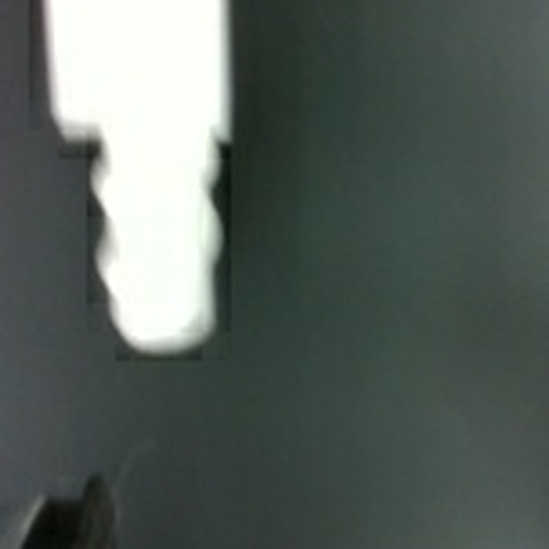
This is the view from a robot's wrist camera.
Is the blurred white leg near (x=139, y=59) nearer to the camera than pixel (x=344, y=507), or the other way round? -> The blurred white leg near (x=139, y=59).
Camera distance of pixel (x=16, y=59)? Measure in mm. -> 140 mm.
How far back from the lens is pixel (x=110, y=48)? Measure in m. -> 0.137 m.
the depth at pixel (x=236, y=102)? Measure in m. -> 0.142 m.
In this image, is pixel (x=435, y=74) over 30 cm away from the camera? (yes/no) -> No.
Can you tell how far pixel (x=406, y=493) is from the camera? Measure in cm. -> 16.1 cm.
